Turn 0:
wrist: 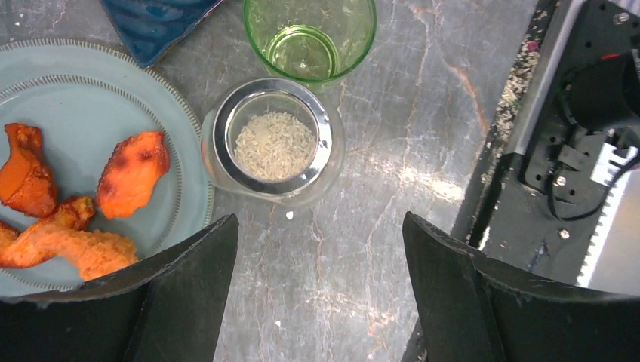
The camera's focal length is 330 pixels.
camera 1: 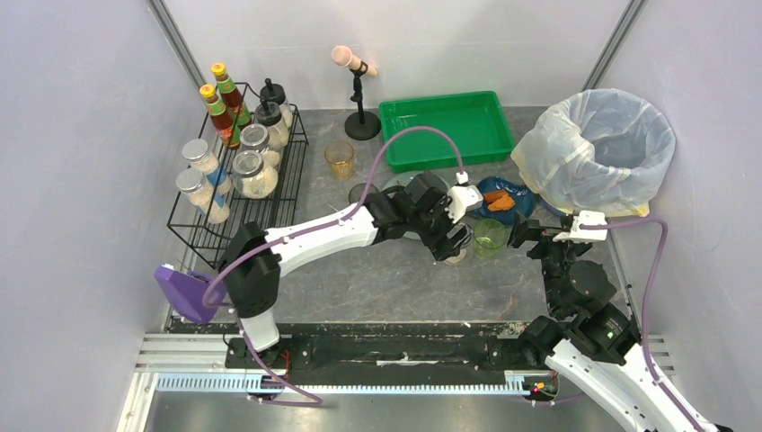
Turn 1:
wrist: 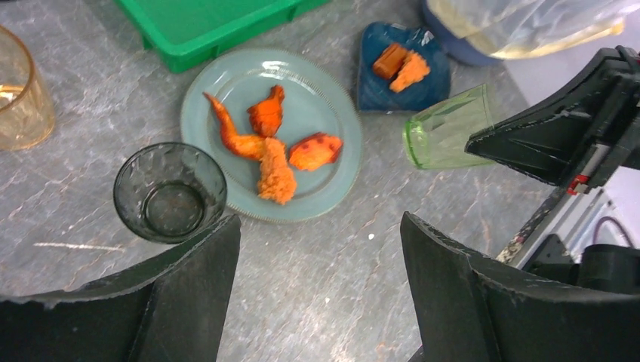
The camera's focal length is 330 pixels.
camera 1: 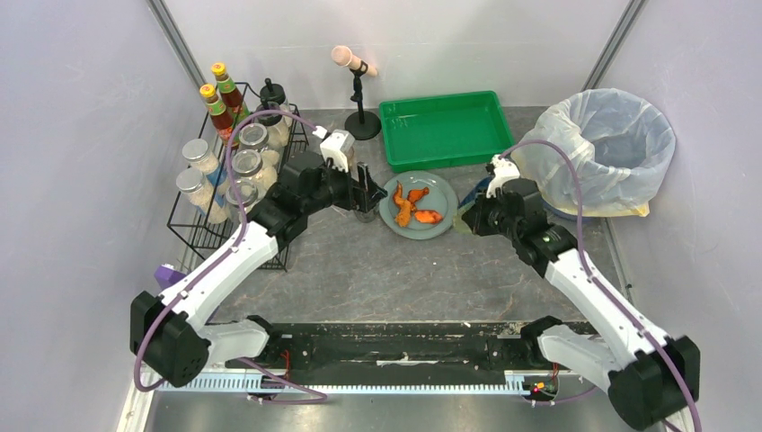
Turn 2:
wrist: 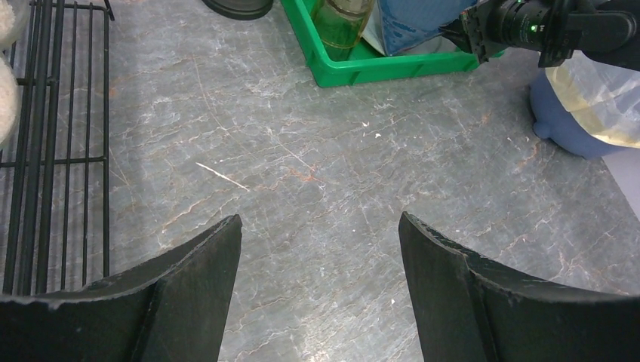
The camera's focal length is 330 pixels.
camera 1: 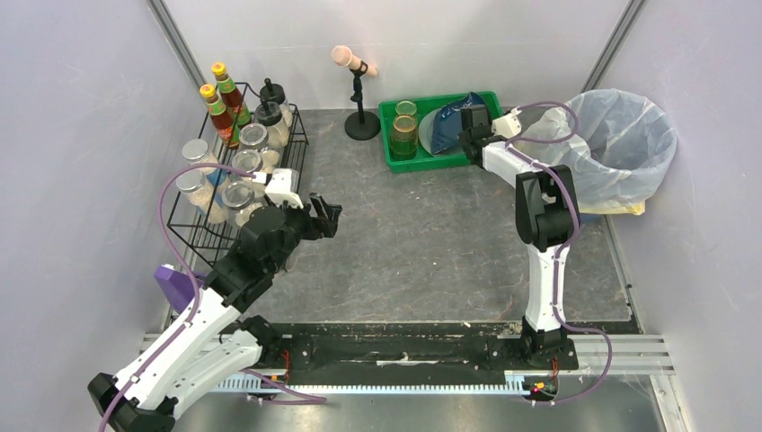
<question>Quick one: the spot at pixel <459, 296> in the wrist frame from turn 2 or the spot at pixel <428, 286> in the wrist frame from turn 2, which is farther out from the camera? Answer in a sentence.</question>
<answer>The spot at pixel <428, 286> in the wrist frame from turn 2 is the more distant one.</answer>
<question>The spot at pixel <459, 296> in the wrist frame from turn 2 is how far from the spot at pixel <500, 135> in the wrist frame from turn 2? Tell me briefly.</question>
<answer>Just about 570 mm.</answer>
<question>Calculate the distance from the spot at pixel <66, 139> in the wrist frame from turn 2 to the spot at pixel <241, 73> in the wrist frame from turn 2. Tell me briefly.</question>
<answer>Straight line: 219 mm.</answer>
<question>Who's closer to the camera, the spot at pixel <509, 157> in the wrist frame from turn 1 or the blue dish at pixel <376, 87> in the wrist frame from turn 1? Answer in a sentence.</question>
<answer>Pretty sure it's the spot at pixel <509, 157> in the wrist frame from turn 1.</answer>
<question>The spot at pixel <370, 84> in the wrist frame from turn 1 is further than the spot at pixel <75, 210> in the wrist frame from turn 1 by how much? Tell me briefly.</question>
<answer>165 mm, approximately.</answer>
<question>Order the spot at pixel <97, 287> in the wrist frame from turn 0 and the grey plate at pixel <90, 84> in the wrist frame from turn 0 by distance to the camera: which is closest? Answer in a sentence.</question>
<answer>It's the spot at pixel <97, 287> in the wrist frame from turn 0.</answer>
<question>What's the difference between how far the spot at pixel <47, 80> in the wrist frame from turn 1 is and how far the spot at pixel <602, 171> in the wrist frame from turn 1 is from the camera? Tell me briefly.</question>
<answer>Around 78 mm, I think.</answer>
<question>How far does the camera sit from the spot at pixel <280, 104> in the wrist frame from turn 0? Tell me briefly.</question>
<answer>Roughly 186 mm from the viewpoint.</answer>
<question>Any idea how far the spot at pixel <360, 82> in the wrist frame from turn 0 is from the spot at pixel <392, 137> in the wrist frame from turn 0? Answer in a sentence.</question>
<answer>My estimate is 59 mm.</answer>
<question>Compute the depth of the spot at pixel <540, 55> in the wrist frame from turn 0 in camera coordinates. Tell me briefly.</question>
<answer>About 333 mm from the camera.</answer>
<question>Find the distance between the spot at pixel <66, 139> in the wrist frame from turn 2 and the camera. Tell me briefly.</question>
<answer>Around 345 mm.</answer>
